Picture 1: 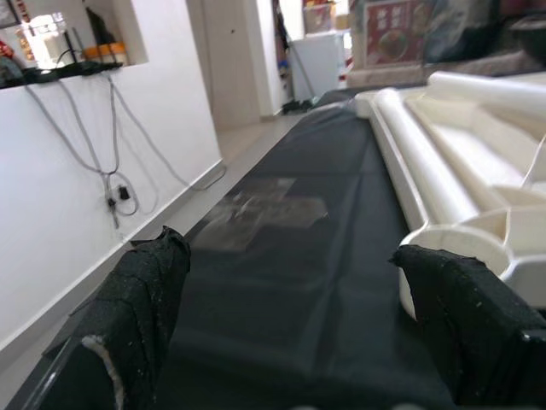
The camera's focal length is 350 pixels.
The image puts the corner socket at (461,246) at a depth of 19.3 centimeters.
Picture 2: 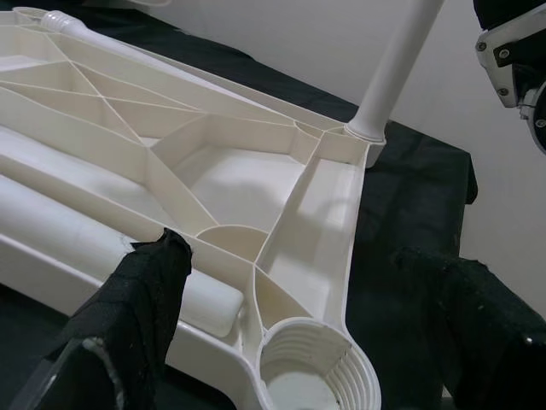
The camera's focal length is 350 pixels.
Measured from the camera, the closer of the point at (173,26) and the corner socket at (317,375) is the corner socket at (317,375).
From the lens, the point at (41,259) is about 16.2 centimeters away.
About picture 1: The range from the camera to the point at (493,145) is 36.8 centimeters.
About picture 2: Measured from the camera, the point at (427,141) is 65.8 centimeters away.
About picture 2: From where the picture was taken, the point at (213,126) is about 34.2 centimeters away.
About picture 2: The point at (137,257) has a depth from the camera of 8.1 centimeters.
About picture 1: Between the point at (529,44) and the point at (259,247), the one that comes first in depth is the point at (259,247).
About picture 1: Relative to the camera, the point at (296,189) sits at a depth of 35.7 centimeters.
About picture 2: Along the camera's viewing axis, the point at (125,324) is 6.3 centimeters out.
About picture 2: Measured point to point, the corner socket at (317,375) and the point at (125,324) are 13.3 centimeters apart.
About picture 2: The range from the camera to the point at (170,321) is 8.6 centimeters.
